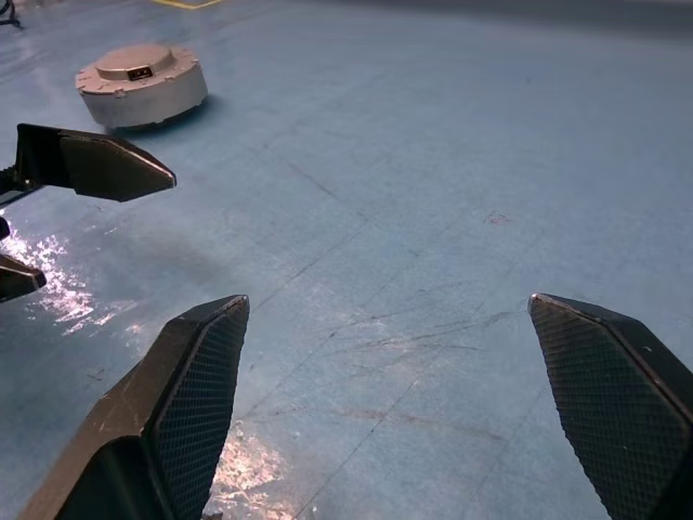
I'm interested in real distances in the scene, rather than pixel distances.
distance from the spot at (350, 466) to the spot at (604, 333) - 8.9 cm
deeper object, the spot at (604, 333) vs the spot at (350, 466) - The spot at (350, 466)
the spot at (131, 147) depth (from camera) - 17.7 cm
the spot at (610, 464) depth (from camera) - 7.2 cm
nearest pick (the spot at (315, 179), the spot at (405, 102)) - The spot at (315, 179)
